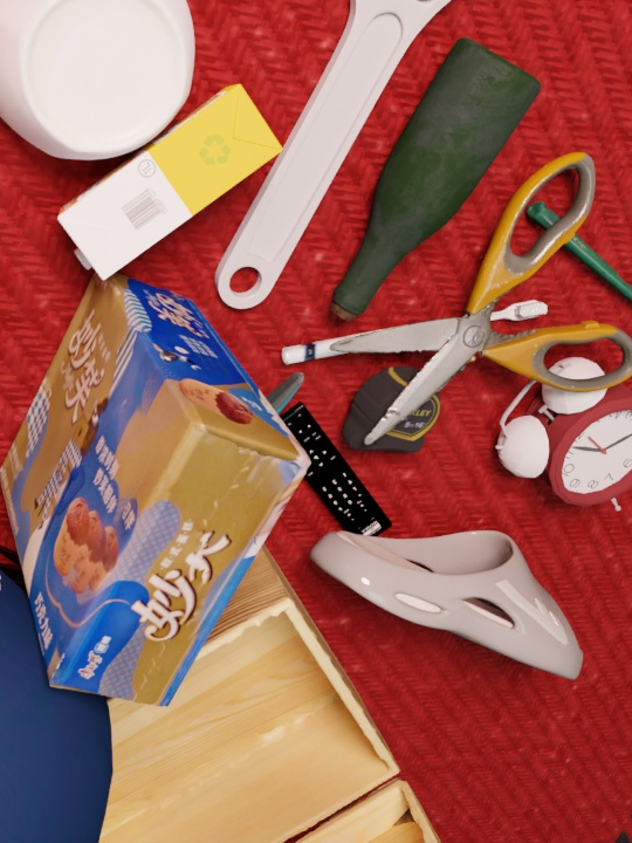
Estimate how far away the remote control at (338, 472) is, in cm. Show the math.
Edges: (282, 412), (374, 536)
Real size across the line of sight ≈ 10.8 cm
Apparent size = sqrt((374 - 282)^2 + (536 - 412)^2) = 154 px
Focal length ≈ 1070 px
Distance from the camera = focal length * real size / apparent size = 1070 * 10.8 / 154 = 75.0 cm
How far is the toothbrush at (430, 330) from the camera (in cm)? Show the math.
Edges: (283, 363), (546, 313)
Real size across the line of sight ≈ 17.6 cm
Apparent size = sqrt((546 - 283)^2 + (363 - 313)^2) = 268 px
Distance from the camera = focal length * real size / apparent size = 1070 * 17.6 / 268 = 70.3 cm
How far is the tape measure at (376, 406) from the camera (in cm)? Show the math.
Edges: (349, 409), (440, 409)
Real size across the line of sight ≈ 6.2 cm
Apparent size = 440 - 349 = 91 px
Distance from the camera = focal length * real size / apparent size = 1070 * 6.2 / 91 = 72.9 cm
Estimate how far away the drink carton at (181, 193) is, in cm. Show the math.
Edges: (75, 253), (263, 116)
Real size across the line of sight ≈ 12.6 cm
Apparent size = sqrt((263 - 75)^2 + (253 - 116)^2) = 233 px
Distance from the camera = focal length * real size / apparent size = 1070 * 12.6 / 233 = 57.9 cm
